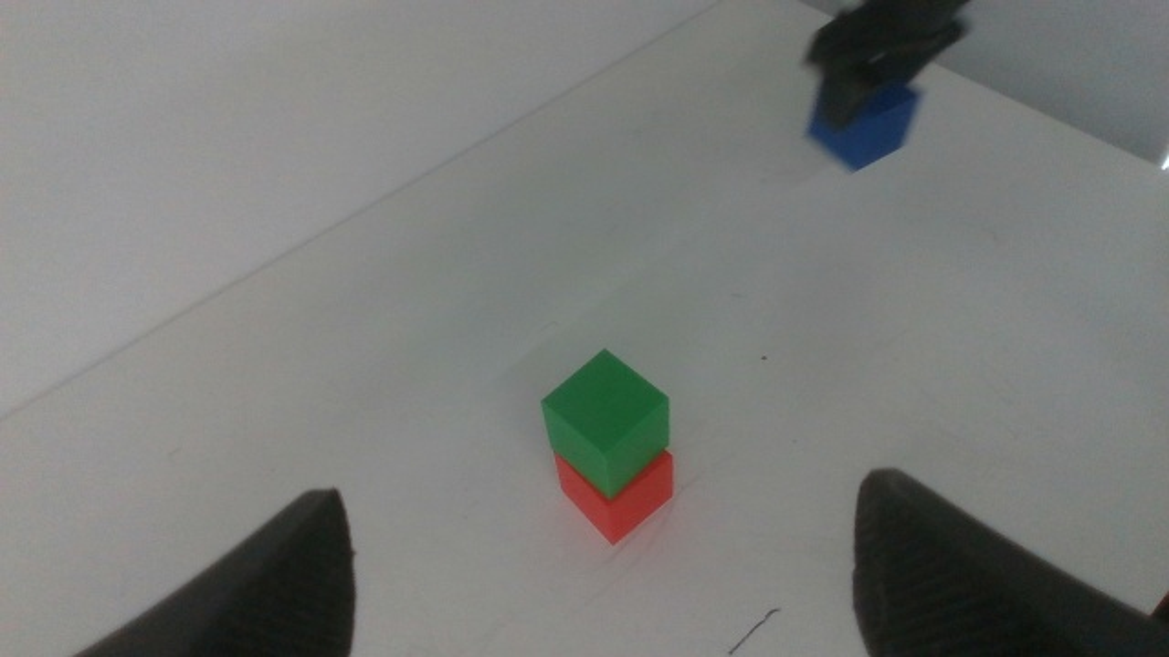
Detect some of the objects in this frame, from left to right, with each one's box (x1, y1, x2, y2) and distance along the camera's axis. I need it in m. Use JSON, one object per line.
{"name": "green cube", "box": [542, 350, 669, 498], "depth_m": 0.446}
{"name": "red cube", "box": [555, 451, 672, 544], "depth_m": 0.495}

